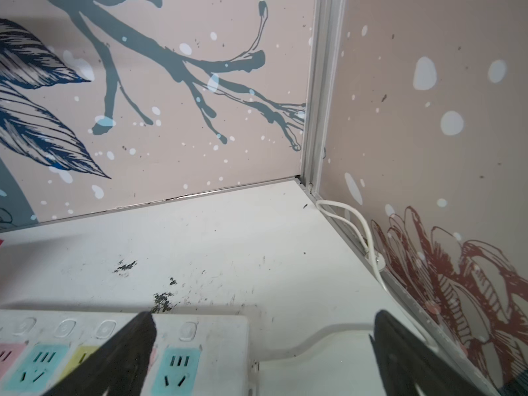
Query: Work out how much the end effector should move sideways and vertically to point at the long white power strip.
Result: left by 0.242 m / down by 0.137 m
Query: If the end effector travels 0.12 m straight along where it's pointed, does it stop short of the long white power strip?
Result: no
